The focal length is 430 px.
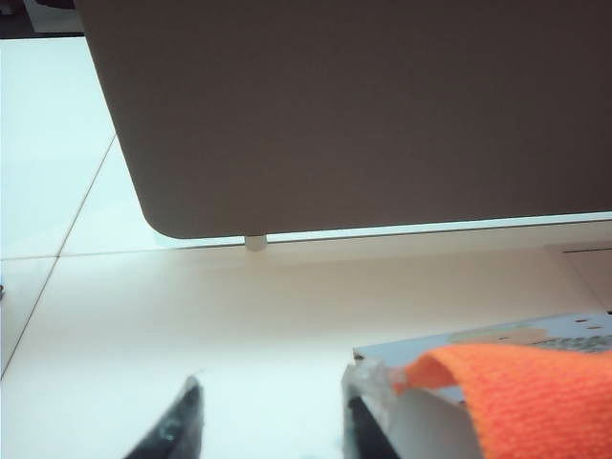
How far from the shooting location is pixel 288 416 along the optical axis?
1.055ft

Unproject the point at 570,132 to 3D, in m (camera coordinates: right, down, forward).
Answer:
(0.234, -0.090, 0.399)

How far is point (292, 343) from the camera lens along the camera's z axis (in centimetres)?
36.9

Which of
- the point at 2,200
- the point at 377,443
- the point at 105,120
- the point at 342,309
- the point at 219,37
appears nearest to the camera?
the point at 377,443

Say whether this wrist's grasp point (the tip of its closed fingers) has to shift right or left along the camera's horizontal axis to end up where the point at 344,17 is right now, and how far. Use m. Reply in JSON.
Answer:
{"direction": "right", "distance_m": 0.031}

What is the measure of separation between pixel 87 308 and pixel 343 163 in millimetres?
268

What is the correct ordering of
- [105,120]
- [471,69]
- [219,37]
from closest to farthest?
[219,37] < [471,69] < [105,120]

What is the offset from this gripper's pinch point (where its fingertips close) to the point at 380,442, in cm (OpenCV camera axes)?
(2.1, 0.1, -1.6)

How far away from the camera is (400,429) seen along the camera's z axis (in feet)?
0.989

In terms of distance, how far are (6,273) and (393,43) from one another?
16.51 inches

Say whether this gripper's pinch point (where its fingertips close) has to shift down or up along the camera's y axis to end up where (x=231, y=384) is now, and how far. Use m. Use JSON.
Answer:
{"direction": "down", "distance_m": 0.083}

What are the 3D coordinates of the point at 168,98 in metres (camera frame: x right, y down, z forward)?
(-0.112, -0.102, 0.336)

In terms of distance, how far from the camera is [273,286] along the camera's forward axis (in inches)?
16.46

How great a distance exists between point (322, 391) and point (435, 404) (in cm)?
8.4

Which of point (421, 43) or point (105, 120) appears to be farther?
point (105, 120)

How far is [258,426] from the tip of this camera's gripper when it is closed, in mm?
246

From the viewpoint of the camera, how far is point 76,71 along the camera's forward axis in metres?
0.830

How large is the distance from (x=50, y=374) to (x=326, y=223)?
0.271 metres

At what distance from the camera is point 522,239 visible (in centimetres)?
46.7

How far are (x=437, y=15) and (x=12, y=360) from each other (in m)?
0.428

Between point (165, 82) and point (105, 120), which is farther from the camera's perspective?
point (105, 120)

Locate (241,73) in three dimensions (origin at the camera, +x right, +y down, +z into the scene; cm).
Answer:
(-5.5, -11.9, 32.9)

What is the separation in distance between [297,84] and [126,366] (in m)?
0.264

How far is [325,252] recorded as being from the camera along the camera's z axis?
45.4 centimetres

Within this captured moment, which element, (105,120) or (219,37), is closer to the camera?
(219,37)

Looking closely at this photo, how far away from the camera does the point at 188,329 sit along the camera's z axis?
38.0cm

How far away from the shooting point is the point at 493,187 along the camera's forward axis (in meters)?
0.434
